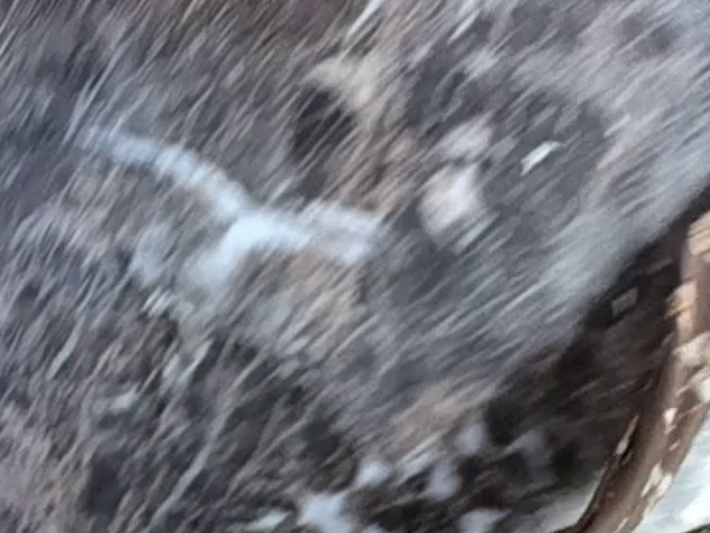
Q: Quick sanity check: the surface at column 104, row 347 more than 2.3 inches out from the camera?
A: yes
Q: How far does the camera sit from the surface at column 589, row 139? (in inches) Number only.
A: 5.4
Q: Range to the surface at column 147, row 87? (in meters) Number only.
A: 0.142
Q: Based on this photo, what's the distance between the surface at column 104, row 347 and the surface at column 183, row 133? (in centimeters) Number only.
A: 4.9
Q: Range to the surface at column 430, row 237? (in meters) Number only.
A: 0.132
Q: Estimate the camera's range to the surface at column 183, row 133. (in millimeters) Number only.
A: 139
